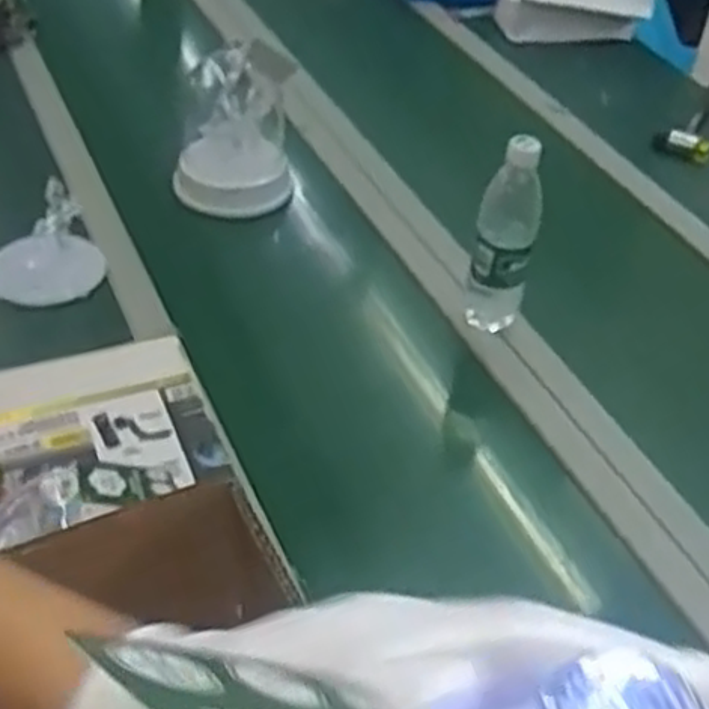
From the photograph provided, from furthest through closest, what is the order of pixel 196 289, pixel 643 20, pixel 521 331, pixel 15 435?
pixel 643 20
pixel 196 289
pixel 521 331
pixel 15 435

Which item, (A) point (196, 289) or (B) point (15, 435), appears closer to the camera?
(B) point (15, 435)

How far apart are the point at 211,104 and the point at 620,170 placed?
58.2 centimetres

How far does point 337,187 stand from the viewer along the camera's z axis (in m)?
1.376

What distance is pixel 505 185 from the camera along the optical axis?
1057 mm

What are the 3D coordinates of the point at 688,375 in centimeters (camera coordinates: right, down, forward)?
(40.4, 2.5, 122.0)

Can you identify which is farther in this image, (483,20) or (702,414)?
(483,20)

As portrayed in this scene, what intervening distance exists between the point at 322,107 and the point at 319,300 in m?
0.248

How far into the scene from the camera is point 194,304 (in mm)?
1378

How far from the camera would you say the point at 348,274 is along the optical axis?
1299 millimetres

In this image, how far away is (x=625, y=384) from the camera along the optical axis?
1.261 m

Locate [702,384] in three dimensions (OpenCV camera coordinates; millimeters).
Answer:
(418, 36, 1213)

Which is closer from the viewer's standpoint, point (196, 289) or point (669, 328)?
point (669, 328)

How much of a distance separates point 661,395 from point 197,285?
61.7 centimetres

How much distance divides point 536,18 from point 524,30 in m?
0.030

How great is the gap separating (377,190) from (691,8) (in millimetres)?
1101

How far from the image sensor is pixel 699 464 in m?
1.210

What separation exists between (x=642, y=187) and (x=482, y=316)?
38.7 cm

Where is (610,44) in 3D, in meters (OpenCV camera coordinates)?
(0.452, -0.547, 1.788)

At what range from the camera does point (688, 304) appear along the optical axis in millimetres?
1216

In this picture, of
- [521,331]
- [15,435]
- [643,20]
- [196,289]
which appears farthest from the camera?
[643,20]

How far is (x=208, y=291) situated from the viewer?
53.80 inches

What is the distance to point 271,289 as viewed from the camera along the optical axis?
1334 mm
